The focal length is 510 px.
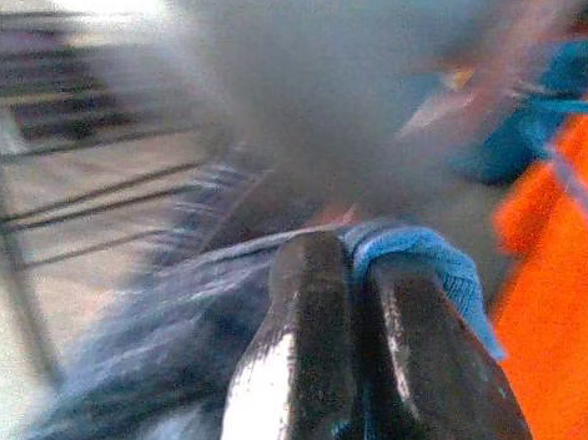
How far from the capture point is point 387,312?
0.066 metres

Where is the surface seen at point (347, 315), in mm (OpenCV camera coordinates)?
(7, 13, 69)

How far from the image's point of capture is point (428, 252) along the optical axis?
0.083 m

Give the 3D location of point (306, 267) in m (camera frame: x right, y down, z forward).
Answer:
(0.002, 0.007, 0.079)

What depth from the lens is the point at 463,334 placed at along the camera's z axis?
0.204 feet

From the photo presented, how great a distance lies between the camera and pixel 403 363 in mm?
60

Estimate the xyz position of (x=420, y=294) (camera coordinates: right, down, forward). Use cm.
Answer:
(1.7, 1.0, 6.7)

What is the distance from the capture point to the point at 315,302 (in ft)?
0.229

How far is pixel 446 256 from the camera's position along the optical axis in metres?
0.083

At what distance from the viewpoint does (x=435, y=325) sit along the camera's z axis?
0.205 feet

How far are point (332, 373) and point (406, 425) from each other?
1.0 centimetres

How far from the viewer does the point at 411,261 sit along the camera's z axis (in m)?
0.079

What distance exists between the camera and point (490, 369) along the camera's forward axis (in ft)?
0.196
